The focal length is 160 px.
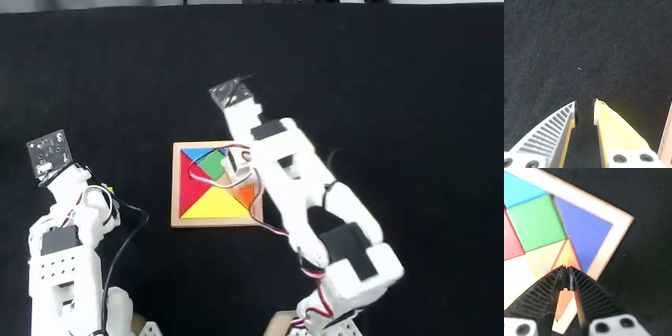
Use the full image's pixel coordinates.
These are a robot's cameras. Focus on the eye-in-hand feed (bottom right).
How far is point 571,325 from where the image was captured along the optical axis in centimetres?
16.2

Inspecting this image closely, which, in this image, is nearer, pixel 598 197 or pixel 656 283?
pixel 598 197

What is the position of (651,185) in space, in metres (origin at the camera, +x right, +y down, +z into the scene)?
(0.049, -0.052, 0.127)

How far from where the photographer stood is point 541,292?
9.7 cm

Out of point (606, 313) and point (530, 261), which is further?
point (530, 261)

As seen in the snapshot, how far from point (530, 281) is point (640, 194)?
121 millimetres

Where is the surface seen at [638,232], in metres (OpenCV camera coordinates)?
(0.042, -0.017, 0.137)

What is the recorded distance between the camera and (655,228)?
0.137 metres

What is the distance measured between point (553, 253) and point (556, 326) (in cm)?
7.4

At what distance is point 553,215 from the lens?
0.425 ft

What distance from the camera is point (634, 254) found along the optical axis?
0.142 meters

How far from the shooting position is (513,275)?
14.4cm

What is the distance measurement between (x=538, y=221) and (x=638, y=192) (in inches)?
3.30

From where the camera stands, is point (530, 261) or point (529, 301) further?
point (530, 261)

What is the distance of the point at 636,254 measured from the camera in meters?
0.142

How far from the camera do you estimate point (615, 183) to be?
0.126 m

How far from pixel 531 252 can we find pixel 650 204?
4.22 inches
